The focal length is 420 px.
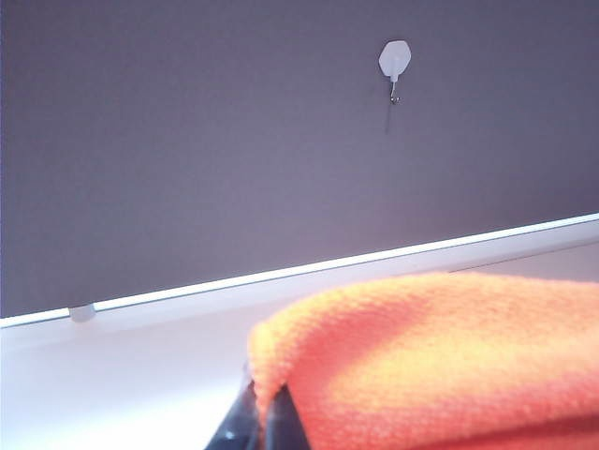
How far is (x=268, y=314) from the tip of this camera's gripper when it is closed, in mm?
374

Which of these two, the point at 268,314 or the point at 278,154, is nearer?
the point at 278,154

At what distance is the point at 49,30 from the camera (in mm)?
292

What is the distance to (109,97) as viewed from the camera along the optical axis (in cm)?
32.9

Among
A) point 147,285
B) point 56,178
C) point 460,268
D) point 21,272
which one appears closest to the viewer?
point 56,178

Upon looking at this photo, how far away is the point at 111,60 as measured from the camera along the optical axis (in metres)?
0.315

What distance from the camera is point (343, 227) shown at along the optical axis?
0.481m

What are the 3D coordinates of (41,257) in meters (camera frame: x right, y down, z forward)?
(-0.241, 0.028, 0.387)

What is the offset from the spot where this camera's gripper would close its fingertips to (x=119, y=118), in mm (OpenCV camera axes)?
(-141, -123, 245)

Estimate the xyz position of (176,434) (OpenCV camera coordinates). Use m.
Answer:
(-0.107, 0.170, 0.349)

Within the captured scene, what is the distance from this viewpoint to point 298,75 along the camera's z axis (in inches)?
14.41

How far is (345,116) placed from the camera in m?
0.403

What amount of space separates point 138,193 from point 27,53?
13.2 cm

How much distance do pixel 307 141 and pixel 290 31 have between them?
3.86 inches

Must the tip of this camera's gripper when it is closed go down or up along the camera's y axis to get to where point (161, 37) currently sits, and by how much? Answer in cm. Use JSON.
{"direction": "up", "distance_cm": 17.7}

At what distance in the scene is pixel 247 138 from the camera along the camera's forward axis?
1.259 ft

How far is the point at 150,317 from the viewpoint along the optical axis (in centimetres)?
45.2

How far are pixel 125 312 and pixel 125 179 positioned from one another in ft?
0.534

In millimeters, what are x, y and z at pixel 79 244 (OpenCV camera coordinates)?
(-209, 17, 391)

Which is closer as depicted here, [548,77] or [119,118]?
[119,118]

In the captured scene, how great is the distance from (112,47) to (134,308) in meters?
0.270

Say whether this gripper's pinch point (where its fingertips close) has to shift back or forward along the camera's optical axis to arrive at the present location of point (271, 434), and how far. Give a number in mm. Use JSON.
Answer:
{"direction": "back", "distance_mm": 18}

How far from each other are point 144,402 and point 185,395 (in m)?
0.035

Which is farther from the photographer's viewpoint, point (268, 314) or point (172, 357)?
point (268, 314)

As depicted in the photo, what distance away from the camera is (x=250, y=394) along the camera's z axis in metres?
0.088

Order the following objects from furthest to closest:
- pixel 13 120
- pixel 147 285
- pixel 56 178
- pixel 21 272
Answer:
pixel 147 285 → pixel 21 272 → pixel 56 178 → pixel 13 120

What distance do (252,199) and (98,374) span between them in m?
0.215
